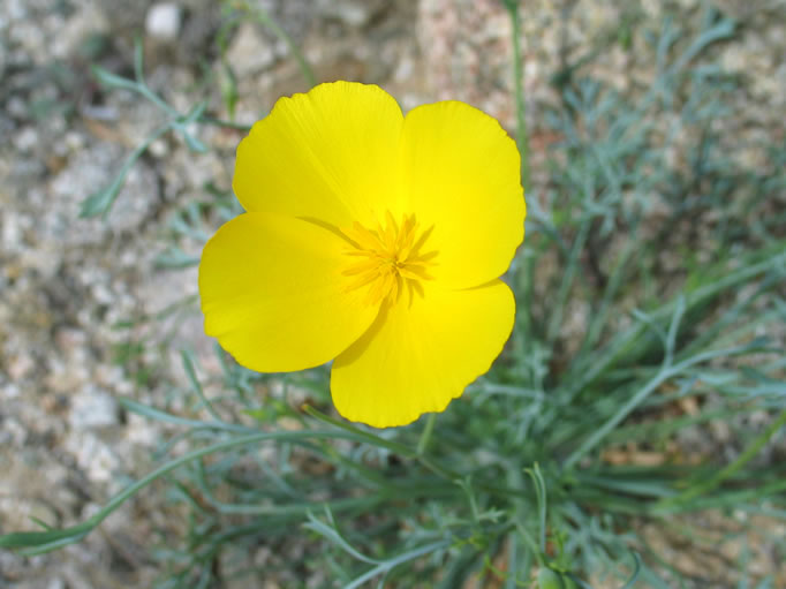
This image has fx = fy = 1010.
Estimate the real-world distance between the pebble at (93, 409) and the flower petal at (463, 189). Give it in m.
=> 0.102
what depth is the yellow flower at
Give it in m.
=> 0.125
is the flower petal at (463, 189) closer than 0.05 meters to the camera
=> no
